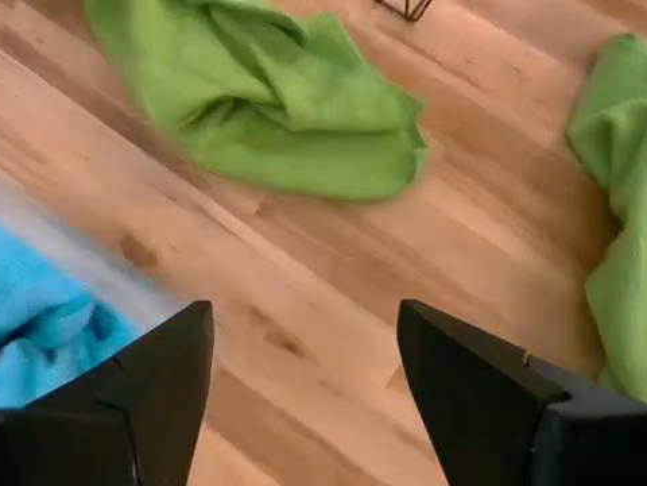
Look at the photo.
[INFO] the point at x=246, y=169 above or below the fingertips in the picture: above
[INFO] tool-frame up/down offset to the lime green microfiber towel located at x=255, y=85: up: 0.051 metres
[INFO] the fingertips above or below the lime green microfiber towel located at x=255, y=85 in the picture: below
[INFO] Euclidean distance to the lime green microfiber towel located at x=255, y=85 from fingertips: 0.229 metres
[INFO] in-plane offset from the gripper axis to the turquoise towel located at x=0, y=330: left: 0.149 metres, then down: 0.063 metres
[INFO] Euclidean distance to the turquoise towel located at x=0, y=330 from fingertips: 0.187 metres
